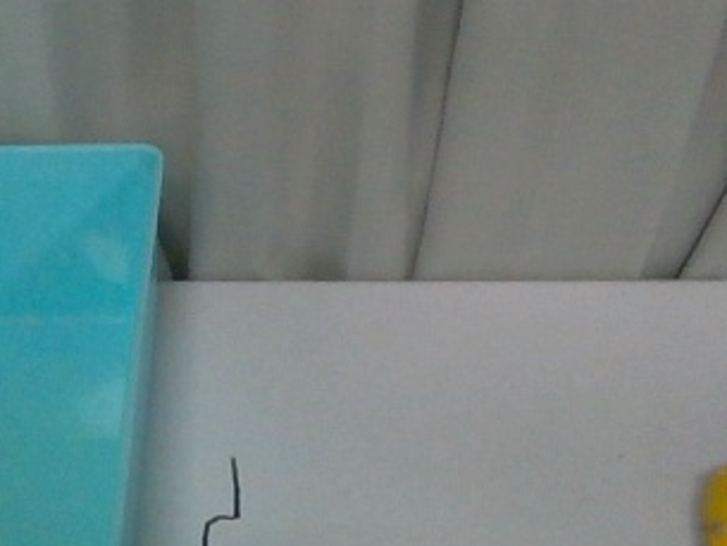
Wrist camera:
Range to the surface at (527, 375)? Roughly is fine. Answer: 50 centimeters.
The surface at (430, 134) or the surface at (77, 518): which one is farther away from the camera? Answer: The surface at (430, 134).
If you measured straight from the surface at (430, 134) to the surface at (77, 518) with a ruler, what would you get? Roughly is fine. Answer: 25 centimeters.
Can you estimate how far the surface at (706, 44) is from the surface at (36, 363)? Roughly is fine. Answer: 36 centimeters.
the depth at the surface at (670, 385)? Roughly is fine. Answer: 50 centimeters.
Quick one: depth of the surface at (706, 44)? Roughly is fine. Answer: 47 centimeters.
